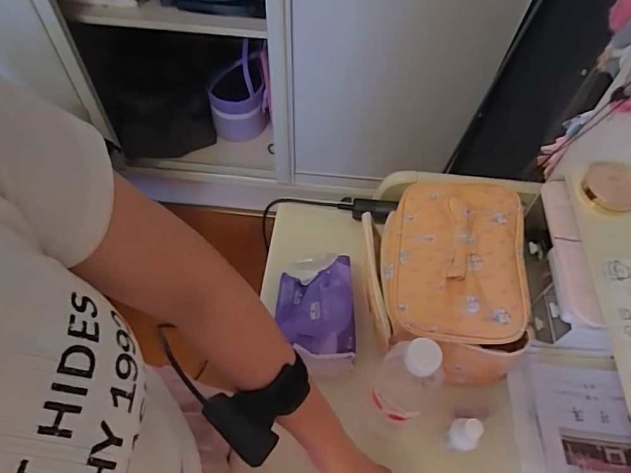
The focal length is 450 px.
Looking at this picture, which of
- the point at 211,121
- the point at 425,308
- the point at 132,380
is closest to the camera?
the point at 132,380

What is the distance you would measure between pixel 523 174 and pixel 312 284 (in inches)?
15.67

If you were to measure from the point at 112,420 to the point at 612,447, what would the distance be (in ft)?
1.867

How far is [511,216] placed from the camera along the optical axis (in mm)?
561

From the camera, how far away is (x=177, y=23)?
1274 millimetres

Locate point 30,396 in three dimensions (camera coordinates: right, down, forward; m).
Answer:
(-0.125, 0.070, 0.199)

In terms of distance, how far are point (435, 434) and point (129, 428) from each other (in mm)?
433

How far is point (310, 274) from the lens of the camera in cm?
68.9

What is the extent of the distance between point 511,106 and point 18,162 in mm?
1072

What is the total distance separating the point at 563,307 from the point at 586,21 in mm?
622

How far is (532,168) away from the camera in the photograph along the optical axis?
0.731 meters

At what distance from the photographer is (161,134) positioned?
1.616m

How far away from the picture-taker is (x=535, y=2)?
89.4 cm

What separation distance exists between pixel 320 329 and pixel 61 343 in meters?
0.420

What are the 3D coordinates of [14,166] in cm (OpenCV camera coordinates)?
(-14.7, -3.4, 22.2)

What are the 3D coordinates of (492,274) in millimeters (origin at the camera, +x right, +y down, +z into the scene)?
(204, 43, 524)

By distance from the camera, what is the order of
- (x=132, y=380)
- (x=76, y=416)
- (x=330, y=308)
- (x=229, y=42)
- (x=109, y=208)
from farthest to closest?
(x=229, y=42)
(x=330, y=308)
(x=109, y=208)
(x=132, y=380)
(x=76, y=416)

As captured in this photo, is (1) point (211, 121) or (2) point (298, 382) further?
(1) point (211, 121)

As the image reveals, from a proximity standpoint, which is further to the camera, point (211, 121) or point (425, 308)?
point (211, 121)

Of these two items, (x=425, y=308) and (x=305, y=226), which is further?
(x=305, y=226)

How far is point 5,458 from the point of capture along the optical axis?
0.605 ft

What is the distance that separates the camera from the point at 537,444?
545 mm

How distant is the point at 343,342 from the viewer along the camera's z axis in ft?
1.937
